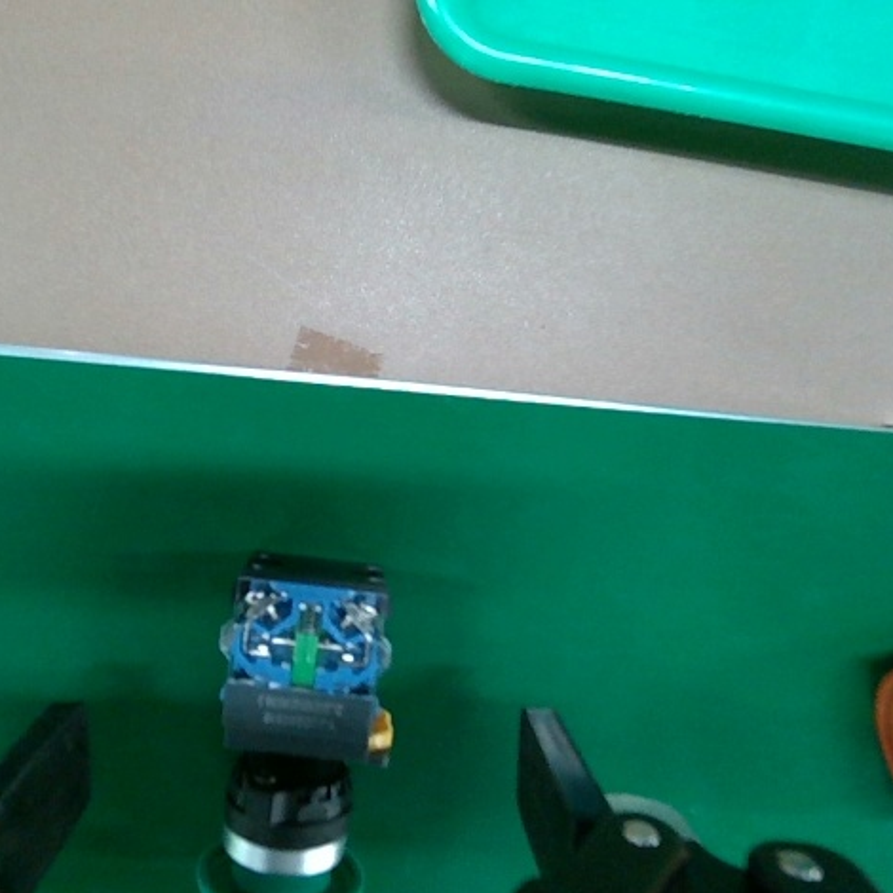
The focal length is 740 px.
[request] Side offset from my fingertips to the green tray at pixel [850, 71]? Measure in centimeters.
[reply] 17.0 centimeters right
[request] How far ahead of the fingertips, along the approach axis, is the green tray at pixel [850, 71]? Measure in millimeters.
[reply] 90 millimeters
